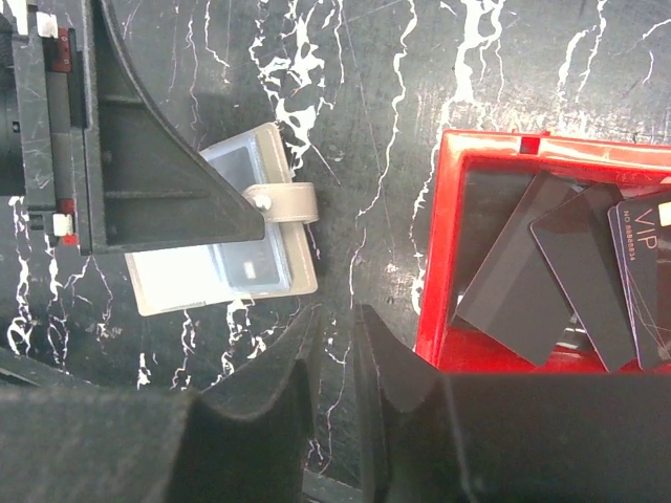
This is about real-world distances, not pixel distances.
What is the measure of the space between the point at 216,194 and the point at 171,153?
0.027 m

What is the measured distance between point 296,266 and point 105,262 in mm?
177

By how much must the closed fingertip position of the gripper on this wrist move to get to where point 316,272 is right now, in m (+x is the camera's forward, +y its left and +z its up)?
(0.152, 0.013, 0.006)

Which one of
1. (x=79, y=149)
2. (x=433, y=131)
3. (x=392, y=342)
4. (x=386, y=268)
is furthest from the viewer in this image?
(x=386, y=268)

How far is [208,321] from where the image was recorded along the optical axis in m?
0.335

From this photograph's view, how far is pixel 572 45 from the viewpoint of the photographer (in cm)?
23.5

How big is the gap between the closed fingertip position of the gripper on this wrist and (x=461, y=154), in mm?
88

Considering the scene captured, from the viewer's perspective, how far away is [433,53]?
0.845ft

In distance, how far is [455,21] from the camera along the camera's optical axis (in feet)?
0.824

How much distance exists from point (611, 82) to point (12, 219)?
445mm

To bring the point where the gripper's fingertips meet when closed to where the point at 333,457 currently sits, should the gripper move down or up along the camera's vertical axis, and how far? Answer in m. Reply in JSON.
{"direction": "down", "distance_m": 0.125}

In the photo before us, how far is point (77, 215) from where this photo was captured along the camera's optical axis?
17.7 cm

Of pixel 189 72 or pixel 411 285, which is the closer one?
pixel 411 285

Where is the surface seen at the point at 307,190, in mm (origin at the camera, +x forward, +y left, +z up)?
(259, 15, 35)

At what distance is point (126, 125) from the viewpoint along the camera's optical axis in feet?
0.637

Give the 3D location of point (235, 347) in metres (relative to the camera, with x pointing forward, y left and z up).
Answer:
(0.331, 0.073, -0.070)

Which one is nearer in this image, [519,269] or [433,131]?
[519,269]

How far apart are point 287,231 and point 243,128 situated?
0.276 feet

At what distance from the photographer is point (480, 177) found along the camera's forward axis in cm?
25.9

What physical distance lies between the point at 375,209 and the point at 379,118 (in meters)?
0.054

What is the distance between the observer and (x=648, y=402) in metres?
0.032

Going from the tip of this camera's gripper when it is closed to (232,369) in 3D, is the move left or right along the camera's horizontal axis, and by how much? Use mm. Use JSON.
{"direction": "left", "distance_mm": 21}

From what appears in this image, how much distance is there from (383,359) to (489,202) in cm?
18.8

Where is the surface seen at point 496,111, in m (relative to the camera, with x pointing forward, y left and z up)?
(0.252, -0.090, 0.078)

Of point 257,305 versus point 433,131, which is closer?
point 433,131

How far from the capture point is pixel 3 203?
382mm

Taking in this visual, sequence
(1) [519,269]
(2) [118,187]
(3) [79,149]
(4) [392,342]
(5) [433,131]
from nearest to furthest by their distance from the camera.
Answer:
1. (4) [392,342]
2. (3) [79,149]
3. (2) [118,187]
4. (1) [519,269]
5. (5) [433,131]
